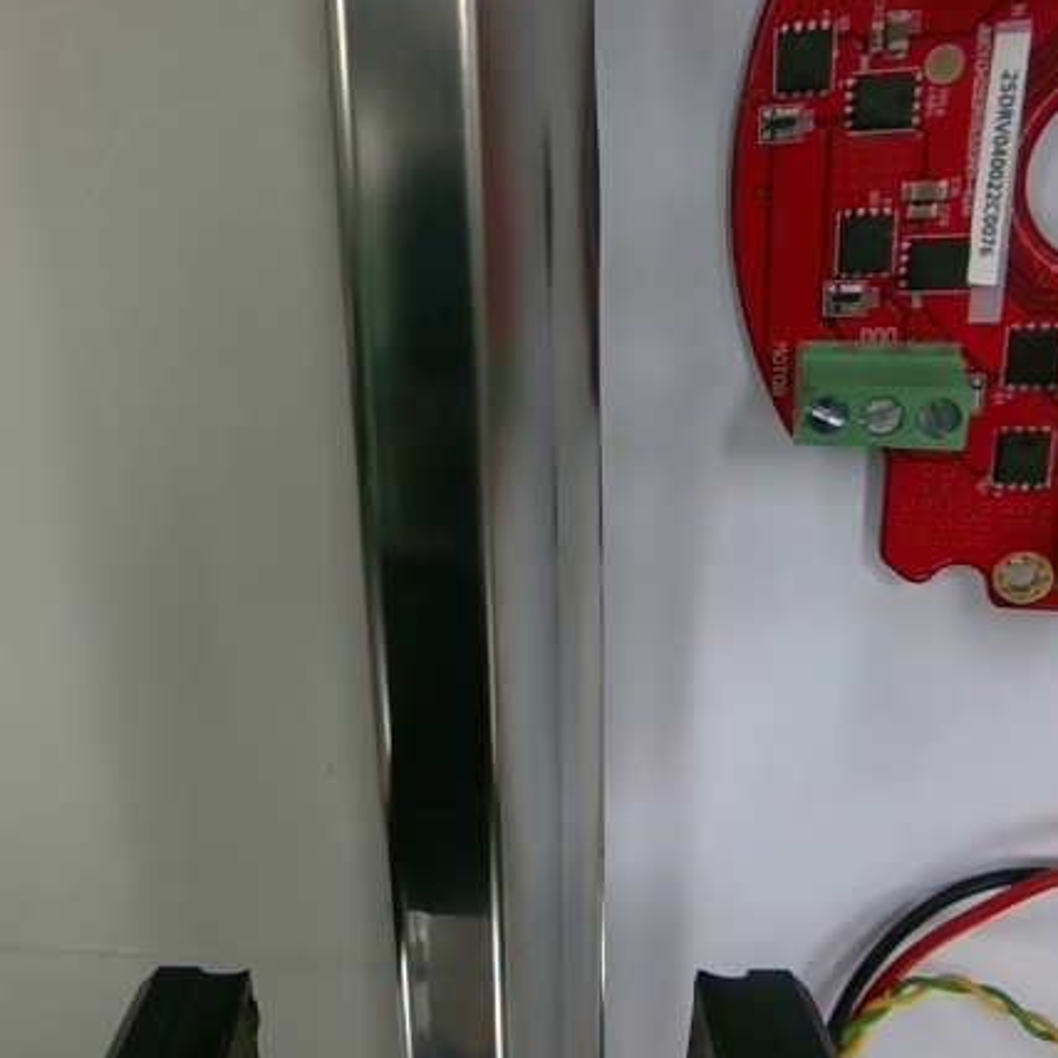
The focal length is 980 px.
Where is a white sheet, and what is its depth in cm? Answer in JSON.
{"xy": [695, 727], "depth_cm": 12.0}
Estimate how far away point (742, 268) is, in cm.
10.2
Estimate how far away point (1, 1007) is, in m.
0.151
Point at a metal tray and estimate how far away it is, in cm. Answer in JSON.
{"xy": [462, 355], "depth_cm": 7.9}
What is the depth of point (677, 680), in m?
0.119
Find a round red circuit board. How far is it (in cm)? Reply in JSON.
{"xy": [918, 229], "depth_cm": 9.8}
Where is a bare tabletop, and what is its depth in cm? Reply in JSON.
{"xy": [125, 355], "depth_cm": 11.6}
